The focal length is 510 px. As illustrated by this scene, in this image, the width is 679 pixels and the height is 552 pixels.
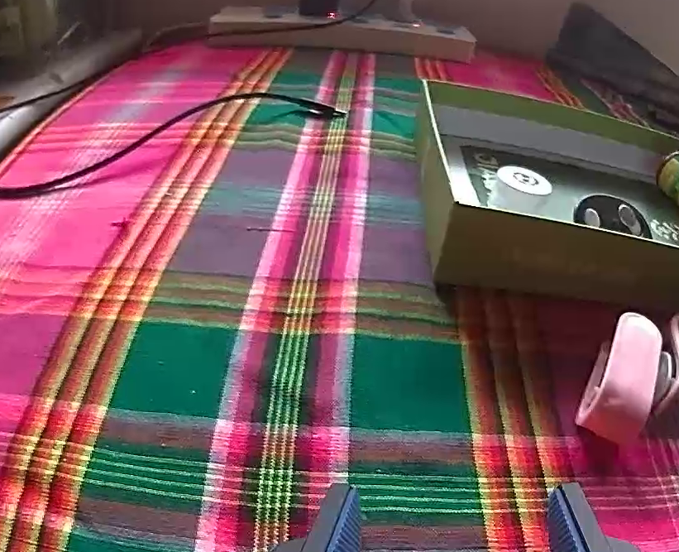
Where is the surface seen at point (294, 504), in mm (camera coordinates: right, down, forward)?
(-14, 58, 123)

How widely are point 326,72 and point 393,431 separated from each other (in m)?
0.32

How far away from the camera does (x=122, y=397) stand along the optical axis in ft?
0.48

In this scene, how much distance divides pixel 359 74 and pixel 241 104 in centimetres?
11.5

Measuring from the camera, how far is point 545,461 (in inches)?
5.27

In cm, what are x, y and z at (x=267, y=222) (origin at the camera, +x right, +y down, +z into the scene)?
(-3.1, -2.3, 21.8)

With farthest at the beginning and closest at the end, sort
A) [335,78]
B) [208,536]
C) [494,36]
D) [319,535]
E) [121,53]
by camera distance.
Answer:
1. [494,36]
2. [121,53]
3. [335,78]
4. [208,536]
5. [319,535]

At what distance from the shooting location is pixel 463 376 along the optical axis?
159 millimetres

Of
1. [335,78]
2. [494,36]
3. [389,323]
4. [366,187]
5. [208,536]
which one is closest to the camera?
[208,536]

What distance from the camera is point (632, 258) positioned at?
6.83 inches

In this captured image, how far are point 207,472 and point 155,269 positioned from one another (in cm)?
9.1

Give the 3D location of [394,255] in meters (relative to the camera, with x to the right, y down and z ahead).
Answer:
(0.022, -0.008, 0.203)

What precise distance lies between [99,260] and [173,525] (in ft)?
0.39

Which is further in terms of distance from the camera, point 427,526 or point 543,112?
point 543,112

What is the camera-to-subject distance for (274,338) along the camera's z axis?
167 millimetres

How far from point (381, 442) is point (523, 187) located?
0.14 meters

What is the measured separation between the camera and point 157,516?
0.12 metres

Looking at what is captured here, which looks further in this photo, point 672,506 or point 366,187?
point 366,187

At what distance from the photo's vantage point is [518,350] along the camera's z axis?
0.17m

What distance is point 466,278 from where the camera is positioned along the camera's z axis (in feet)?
0.62

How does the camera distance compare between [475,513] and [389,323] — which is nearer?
[475,513]

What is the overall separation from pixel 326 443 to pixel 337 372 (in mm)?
26

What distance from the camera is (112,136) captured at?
11.06 inches
